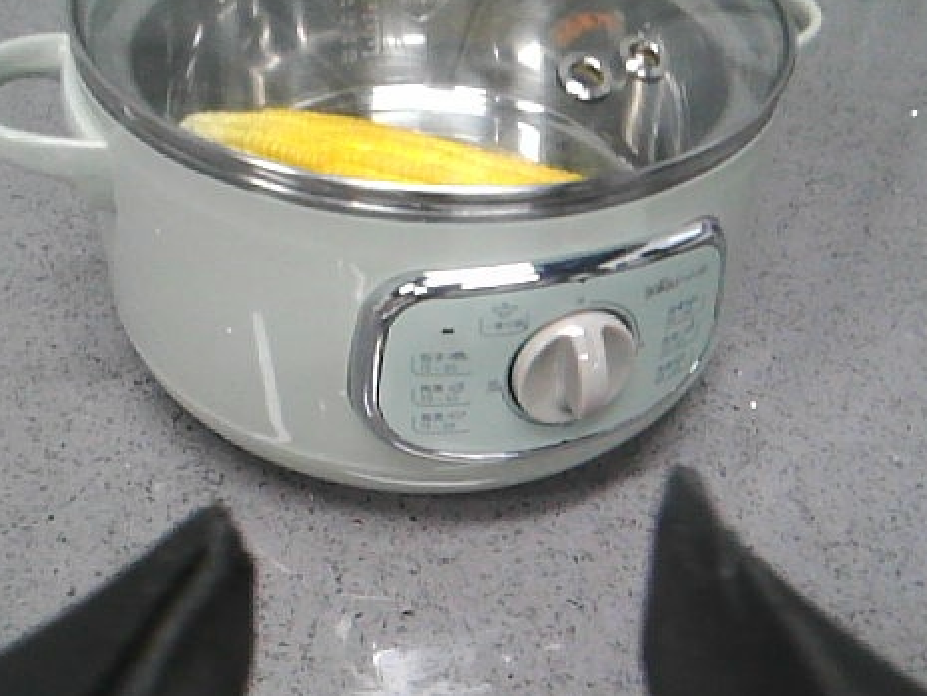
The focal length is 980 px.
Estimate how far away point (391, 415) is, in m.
0.29
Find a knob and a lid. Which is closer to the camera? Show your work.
Knob: pixel (571, 373), depth ≈ 27.7 cm
Lid: pixel (517, 64), depth ≈ 42.9 cm
Comparison: 27.7 < 42.9
Closer to the camera: knob
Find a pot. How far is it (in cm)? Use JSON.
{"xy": [379, 334], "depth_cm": 27.1}
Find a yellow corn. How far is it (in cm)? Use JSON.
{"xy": [347, 146], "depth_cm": 34.5}
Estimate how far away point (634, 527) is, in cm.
35.0
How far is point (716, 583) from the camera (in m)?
0.10
